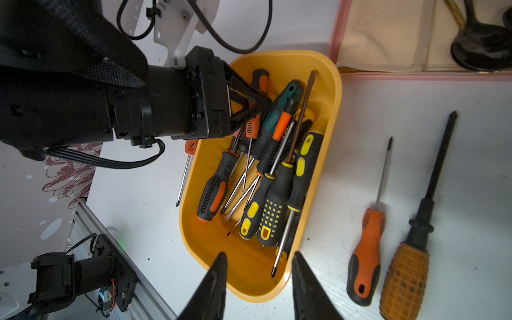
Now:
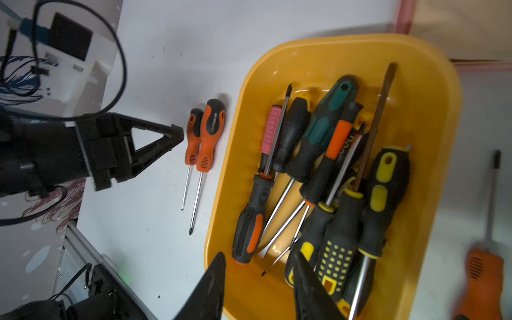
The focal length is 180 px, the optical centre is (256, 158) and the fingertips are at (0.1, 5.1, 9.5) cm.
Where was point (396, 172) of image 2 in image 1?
[311, 148]
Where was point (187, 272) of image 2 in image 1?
[172, 237]
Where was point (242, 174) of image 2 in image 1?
[215, 152]
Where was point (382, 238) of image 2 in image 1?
[301, 196]
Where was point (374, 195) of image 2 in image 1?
[298, 165]
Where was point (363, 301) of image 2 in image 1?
[288, 244]
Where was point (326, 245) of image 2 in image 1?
[265, 202]
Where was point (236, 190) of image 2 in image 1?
[208, 164]
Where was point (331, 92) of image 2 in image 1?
[282, 92]
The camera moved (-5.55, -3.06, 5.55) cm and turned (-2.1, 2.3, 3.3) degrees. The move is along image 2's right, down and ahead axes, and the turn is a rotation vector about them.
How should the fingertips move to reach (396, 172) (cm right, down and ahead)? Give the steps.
Same point in image 1: (311, 148)
Lens distortion: small
Without the rotation = (311, 148) rotated by (2.1, -2.3, -3.3) degrees = (302, 139)
Disparity in x = 302 − 396 = -94 px
Pixels from centre = 302 − 256 = 46 px
Depth = (focal length × move right − pixels from centre × move ahead) ÷ disparity = (180 × (-5.55) − 46 × 5.55) ÷ (-94) = (-999 − 255.3) ÷ (-94) = -1254.3 ÷ (-94) = 13.3 cm
Right of the camera = (x − centre x) × depth ÷ focal length = (396 − 256) × 13.3 ÷ 180 = 10.3 cm
Down from the camera = (y − centre y) × depth ÷ focal length = (172 − 158) × 13.3 ÷ 180 = 1.0 cm
Offset = (right, down, depth) − fingertips = (10.3, 1.0, 13.3) − (0.1, 5.1, 9.5) = (10.2, -4.1, 3.8) cm
Between the fingers? no
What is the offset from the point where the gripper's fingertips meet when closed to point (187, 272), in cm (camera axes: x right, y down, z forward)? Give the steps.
Same point in image 1: (172, 237)
Lens distortion: small
Without the rotation = (172, 237) rotated by (2.1, -2.3, -3.3) degrees = (169, 236)
Disparity in y = 236 − 272 = -36 px
Pixels from centre = 236 − 158 = 78 px
Depth = (focal length × move down − pixels from centre × move ahead) ÷ disparity = (180 × (-3.06) − 78 × 5.55) ÷ (-36) = (-550.8 − 432.9) ÷ (-36) = -983.7 ÷ (-36) = 27.3 cm
Right of the camera ≈ -10.5 cm
Down from the camera ≈ 16.2 cm
Offset = (right, down, depth) − fingertips = (-10.5, 16.2, 27.3) − (0.1, 5.1, 9.5) = (-10.6, 11.1, 17.8) cm
Between the fingers? no
